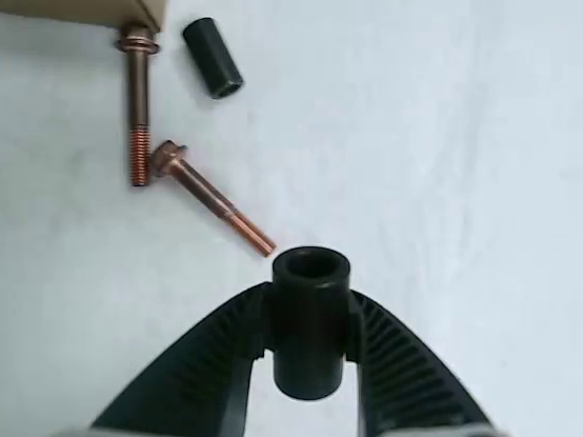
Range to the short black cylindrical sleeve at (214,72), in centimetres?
22.3
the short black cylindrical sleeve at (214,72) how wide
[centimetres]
1.8
